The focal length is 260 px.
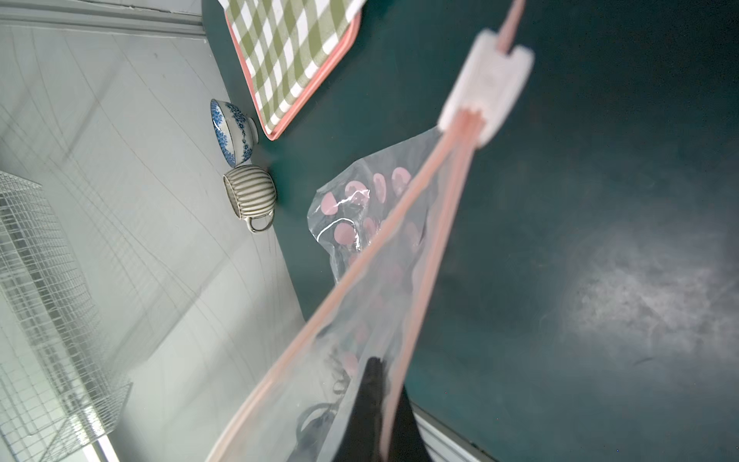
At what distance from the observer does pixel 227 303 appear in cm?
60.7

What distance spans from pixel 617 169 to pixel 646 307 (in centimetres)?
7.2

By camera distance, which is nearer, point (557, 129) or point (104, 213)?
point (557, 129)

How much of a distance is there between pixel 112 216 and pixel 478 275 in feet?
2.167

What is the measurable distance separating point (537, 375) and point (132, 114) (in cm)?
76.1

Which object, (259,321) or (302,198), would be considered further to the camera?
(259,321)

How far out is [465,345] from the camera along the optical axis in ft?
0.828

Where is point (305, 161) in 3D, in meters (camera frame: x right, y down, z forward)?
(-0.111, -0.094, 0.402)

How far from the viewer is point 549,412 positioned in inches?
8.02

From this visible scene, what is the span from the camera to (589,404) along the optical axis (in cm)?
17.8

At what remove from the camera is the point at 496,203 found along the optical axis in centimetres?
18.8

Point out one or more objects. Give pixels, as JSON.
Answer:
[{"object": "white slider", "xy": [485, 83]}]

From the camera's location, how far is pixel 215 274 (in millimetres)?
595

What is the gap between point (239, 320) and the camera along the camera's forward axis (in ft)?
2.038

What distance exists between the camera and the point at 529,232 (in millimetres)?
176

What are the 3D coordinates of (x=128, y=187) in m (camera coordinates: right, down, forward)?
(-0.493, -0.071, 0.512)

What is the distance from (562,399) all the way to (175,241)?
0.680 m

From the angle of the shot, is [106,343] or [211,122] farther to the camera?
[211,122]
